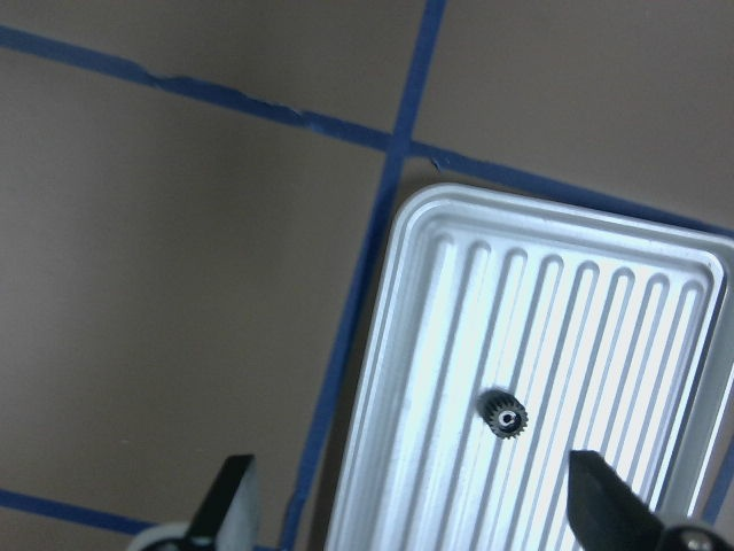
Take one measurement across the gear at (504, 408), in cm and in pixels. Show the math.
Physical size ~ 2.1 cm
Edge pixels: (489, 425), (515, 398)
Size in pixels = sqrt((515 - 489)**2 + (425 - 398)**2) = 37 px
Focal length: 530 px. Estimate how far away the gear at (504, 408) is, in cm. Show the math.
Distance from the camera = focal length * physical size / size in pixels = 530 * 2.1 / 37 = 30.1 cm
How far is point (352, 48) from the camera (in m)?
0.266
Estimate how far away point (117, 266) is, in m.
0.276
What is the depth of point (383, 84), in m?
0.269
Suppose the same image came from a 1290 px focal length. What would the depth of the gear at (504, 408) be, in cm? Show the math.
Distance from the camera = focal length * physical size / size in pixels = 1290 * 2.1 / 37 = 73.2 cm
